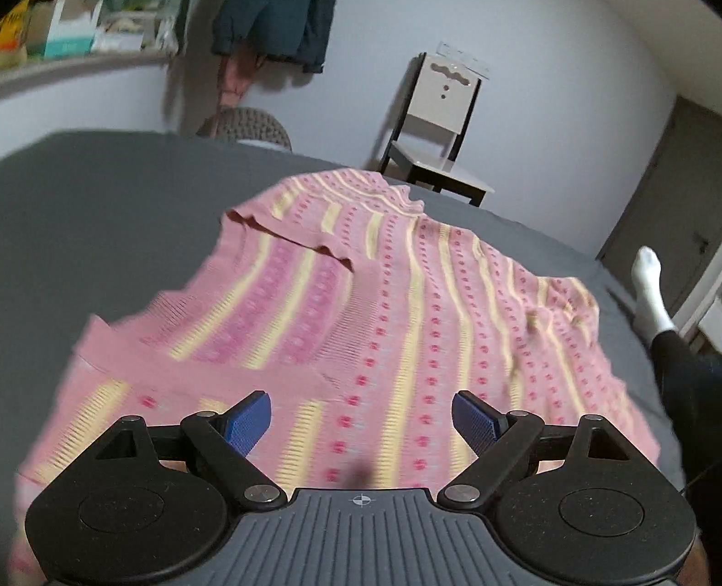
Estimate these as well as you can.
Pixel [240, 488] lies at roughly 60 mm from the camera.
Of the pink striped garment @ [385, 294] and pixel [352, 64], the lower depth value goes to the pink striped garment @ [385, 294].
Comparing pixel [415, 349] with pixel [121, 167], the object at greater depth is pixel [121, 167].
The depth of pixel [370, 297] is 297 mm.
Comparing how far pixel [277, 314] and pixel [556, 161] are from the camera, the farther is pixel [556, 161].
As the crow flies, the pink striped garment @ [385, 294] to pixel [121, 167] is 379 mm.
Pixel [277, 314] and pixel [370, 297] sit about 87 mm from each other.
